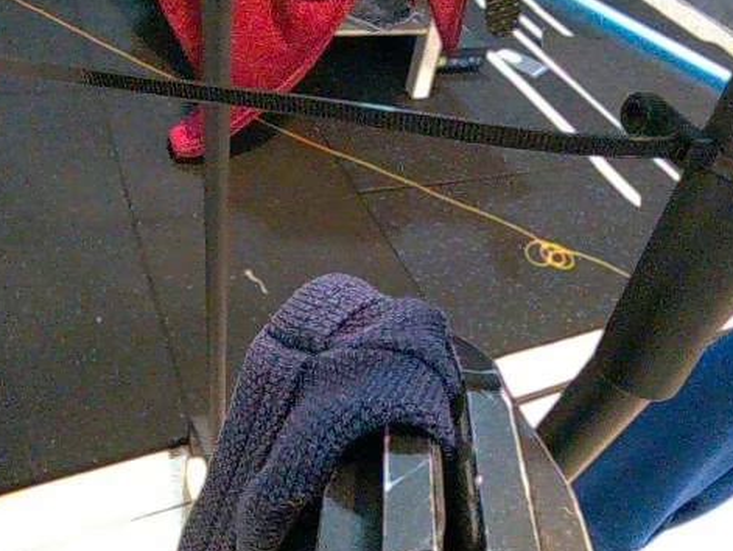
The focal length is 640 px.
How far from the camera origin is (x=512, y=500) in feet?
0.220

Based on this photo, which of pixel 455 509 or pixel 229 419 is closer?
pixel 455 509

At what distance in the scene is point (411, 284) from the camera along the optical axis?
3.969 feet

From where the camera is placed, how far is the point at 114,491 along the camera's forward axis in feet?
2.838

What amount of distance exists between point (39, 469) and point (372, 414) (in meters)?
0.938

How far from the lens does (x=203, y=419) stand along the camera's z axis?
2.783ft

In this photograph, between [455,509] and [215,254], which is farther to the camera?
[215,254]

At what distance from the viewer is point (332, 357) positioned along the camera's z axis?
94mm

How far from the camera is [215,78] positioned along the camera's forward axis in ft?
1.491

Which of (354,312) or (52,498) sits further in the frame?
(52,498)

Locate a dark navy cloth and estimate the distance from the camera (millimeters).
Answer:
(319, 428), 72 millimeters

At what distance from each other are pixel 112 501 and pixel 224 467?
85.8 centimetres

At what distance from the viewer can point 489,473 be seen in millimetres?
69

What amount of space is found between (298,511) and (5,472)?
938mm

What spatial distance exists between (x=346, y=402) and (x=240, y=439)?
3.7 cm

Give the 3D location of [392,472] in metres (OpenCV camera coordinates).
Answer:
(0.003, 0.021, 0.068)

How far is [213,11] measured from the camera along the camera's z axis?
0.415 m

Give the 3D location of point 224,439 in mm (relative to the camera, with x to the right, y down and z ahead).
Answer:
(-24, 28, 108)
